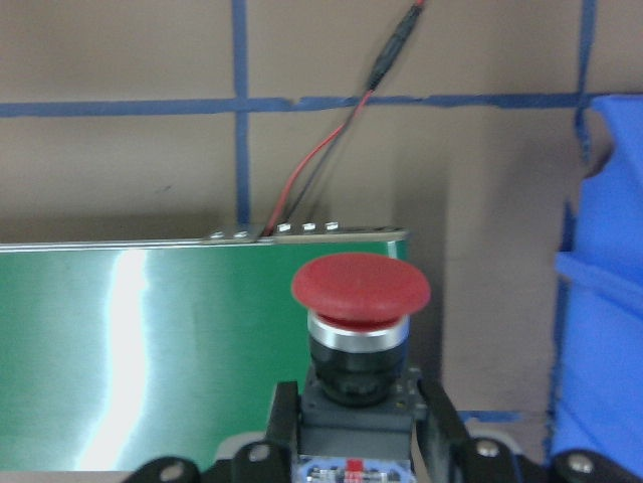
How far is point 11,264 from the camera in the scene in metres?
0.286

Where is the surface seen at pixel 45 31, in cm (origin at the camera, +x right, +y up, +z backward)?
(-19.7, 14.8, -32.9)

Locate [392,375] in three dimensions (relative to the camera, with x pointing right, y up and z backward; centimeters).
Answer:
(2.1, -4.1, -14.3)

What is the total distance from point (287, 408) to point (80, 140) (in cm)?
29.1

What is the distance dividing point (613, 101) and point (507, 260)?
12.6 cm

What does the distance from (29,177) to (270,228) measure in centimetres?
18.7

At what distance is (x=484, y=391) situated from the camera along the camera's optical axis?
367 millimetres

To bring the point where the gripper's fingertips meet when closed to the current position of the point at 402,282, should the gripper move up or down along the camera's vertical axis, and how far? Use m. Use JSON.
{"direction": "up", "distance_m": 0.045}

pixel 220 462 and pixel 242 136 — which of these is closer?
pixel 220 462

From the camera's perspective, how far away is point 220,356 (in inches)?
11.52

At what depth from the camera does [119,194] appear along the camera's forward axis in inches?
13.72

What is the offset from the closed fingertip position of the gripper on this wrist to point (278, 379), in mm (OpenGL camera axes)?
(-40, -29, -134)

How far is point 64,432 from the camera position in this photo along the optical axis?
30.5cm

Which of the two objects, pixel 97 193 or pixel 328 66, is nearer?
pixel 328 66

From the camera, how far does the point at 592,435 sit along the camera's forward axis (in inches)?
12.19

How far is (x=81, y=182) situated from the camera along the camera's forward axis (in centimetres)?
34.8

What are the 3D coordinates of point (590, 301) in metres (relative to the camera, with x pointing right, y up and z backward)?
(0.179, -0.040, -0.313)

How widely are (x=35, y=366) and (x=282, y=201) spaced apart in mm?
195

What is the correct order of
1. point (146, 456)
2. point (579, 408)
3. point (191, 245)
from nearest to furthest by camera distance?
1. point (191, 245)
2. point (146, 456)
3. point (579, 408)

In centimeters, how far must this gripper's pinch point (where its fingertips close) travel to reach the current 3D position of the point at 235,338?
14.6

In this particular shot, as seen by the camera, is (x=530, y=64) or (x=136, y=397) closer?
(x=136, y=397)

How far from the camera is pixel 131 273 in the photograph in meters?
0.284

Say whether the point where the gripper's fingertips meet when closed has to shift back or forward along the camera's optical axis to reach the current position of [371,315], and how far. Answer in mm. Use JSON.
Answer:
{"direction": "back", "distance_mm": 28}

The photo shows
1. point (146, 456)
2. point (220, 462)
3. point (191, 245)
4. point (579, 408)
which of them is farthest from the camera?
point (579, 408)

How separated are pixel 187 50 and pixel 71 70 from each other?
0.280ft

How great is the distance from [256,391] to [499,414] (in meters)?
0.201

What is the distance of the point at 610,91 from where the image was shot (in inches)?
12.71
